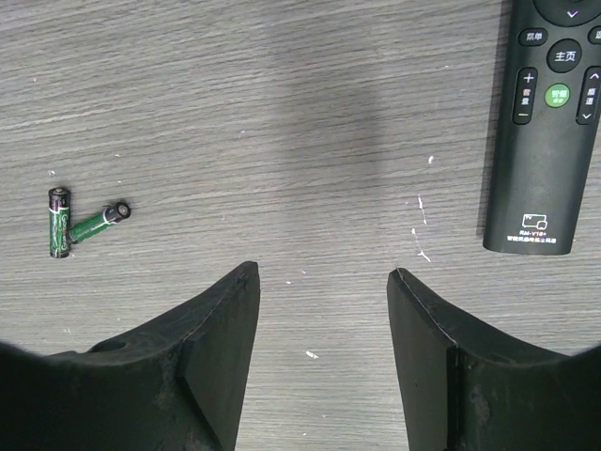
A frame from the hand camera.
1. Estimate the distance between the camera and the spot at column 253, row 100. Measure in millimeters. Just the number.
199
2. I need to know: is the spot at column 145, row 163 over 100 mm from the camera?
yes
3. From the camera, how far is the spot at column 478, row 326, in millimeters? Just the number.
85
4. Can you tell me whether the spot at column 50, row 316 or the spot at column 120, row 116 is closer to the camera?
spot at column 120, row 116
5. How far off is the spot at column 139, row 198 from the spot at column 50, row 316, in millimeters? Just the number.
122
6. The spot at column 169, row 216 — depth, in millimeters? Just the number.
235
